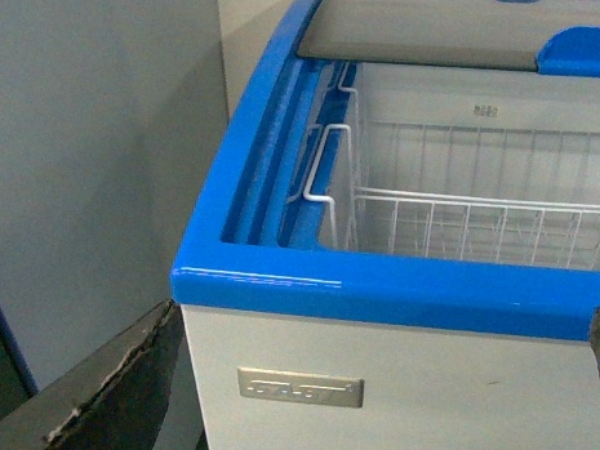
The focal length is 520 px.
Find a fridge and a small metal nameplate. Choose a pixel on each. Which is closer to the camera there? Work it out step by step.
Fridge: at (460, 166), depth: about 79.2 cm
Small metal nameplate: at (296, 387), depth: about 28.6 cm
Compare the depths: 28.6 < 79.2
Closer: small metal nameplate
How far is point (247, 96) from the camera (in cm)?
35.6
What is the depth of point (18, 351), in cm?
42.4
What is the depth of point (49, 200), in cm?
44.0
